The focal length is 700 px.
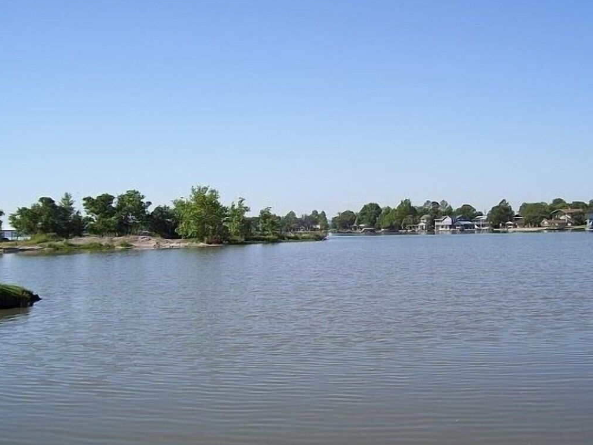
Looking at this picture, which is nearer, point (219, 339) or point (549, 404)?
point (549, 404)

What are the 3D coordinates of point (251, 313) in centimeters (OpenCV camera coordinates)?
(-158, 320, 2431)

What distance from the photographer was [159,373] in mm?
14373

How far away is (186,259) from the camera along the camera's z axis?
7067 cm

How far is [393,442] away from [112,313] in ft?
58.9

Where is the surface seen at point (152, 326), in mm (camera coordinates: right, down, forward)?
(-4447, 3233, 21605)

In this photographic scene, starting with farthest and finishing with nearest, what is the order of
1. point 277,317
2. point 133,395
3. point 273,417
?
point 277,317
point 133,395
point 273,417

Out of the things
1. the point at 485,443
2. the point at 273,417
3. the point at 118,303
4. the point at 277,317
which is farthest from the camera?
the point at 118,303

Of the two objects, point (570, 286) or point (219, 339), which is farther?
point (570, 286)

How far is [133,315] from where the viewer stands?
24.7 metres

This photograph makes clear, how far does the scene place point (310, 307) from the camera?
25665mm

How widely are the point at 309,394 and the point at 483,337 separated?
7.08m

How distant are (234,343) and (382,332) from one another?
4.10 m

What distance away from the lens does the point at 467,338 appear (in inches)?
692

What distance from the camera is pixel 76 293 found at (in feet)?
112

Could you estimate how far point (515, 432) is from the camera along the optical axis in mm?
9494

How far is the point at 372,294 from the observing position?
97.4 ft

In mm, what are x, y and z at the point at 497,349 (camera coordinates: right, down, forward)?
(4584, 2914, 15761)

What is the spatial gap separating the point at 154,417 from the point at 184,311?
14696 mm

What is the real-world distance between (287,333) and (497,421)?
32.4 feet

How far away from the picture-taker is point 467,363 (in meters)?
14.3

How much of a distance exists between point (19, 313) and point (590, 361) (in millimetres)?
20121

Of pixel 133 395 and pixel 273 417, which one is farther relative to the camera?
pixel 133 395
